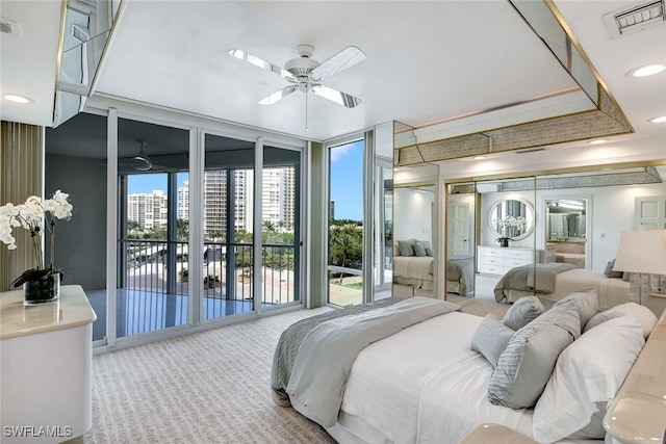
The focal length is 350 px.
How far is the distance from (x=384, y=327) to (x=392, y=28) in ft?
6.44

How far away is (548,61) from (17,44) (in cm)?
324

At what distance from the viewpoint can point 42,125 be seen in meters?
3.05

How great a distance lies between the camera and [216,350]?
3.61 meters

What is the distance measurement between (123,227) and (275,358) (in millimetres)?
2444

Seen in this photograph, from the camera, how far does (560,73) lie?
278 centimetres

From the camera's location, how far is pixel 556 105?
3.33 meters

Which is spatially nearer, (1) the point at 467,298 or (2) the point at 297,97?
(2) the point at 297,97

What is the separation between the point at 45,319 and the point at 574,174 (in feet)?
14.7

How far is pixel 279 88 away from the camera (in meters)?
3.27

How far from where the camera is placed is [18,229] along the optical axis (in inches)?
116

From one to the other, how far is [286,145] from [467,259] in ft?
9.85

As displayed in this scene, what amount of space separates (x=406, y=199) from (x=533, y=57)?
2153 mm

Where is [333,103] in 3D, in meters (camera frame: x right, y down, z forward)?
(0.01, -1.25, 3.66)

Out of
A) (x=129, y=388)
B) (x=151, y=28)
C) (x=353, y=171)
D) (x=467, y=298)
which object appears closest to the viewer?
(x=151, y=28)

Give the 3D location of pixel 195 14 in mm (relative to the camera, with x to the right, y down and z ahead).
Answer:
(-834, -1259, 2102)

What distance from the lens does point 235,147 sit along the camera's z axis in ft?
15.4

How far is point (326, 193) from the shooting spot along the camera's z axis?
17.9 ft

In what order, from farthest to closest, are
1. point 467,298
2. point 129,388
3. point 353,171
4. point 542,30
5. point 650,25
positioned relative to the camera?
point 353,171 > point 467,298 > point 129,388 > point 542,30 > point 650,25

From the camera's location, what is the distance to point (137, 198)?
3938 mm

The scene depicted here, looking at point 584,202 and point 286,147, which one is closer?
point 584,202

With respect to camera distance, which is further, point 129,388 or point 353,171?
point 353,171

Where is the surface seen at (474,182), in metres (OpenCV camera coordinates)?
(1.72, -0.48, 4.23)
